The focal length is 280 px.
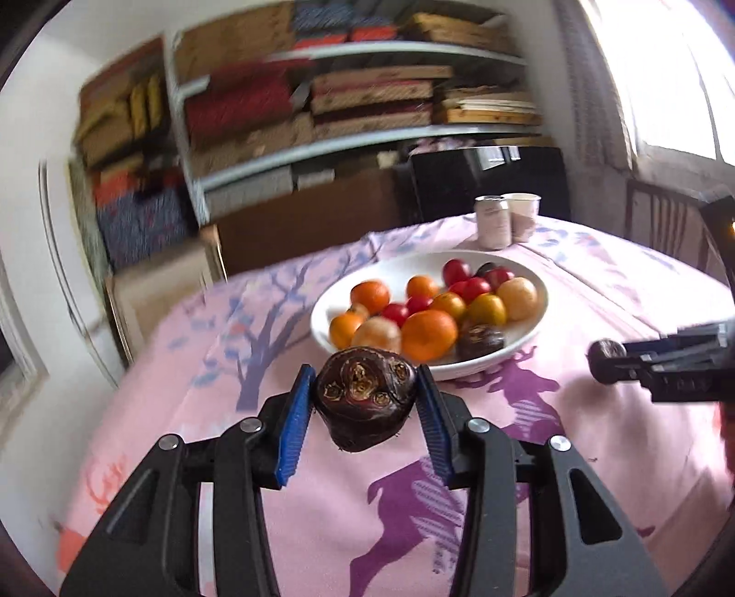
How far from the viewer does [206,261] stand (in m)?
1.02

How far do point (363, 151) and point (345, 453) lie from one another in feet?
4.19

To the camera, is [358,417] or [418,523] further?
[418,523]

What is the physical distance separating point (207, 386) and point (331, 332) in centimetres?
15.7

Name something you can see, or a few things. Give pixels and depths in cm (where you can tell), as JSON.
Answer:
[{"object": "heaped oranges", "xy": [429, 335], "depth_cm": 21.5}, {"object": "dark knobbly fruit", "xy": [365, 397], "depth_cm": 10.4}, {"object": "white bowl", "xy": [523, 330]}]

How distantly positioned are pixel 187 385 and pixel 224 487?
0.28m

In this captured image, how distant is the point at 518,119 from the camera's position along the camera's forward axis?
1104mm

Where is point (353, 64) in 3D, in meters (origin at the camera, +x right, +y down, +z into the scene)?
(-0.055, -1.305, 1.138)

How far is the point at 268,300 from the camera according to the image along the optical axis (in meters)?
0.44

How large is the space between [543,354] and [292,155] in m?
1.14

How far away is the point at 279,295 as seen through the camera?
455mm

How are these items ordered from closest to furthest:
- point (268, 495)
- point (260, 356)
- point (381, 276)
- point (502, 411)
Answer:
point (268, 495), point (502, 411), point (260, 356), point (381, 276)

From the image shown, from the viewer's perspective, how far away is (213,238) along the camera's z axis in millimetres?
1014

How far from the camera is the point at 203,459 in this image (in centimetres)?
6.4

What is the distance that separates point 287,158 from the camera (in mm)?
1028

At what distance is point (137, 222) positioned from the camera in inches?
39.10

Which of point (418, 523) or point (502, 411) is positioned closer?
point (418, 523)

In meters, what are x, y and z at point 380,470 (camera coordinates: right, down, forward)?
(0.011, 0.109, 0.161)
